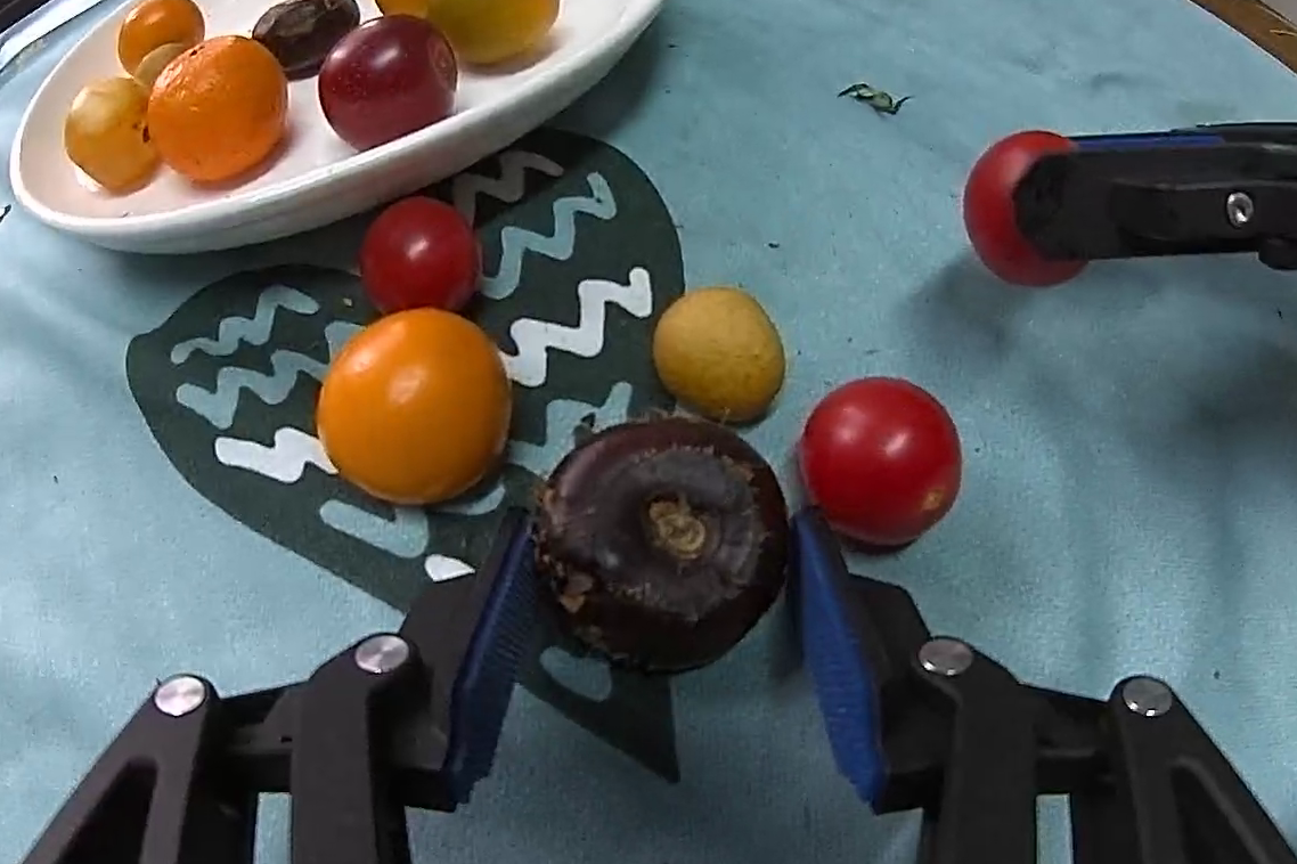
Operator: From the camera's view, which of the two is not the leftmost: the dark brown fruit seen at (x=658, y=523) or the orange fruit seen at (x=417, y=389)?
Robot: The dark brown fruit
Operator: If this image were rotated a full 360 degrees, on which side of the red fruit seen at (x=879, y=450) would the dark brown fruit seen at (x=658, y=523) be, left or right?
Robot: Left
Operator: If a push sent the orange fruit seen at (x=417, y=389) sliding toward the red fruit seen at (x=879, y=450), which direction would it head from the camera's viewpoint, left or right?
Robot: Right
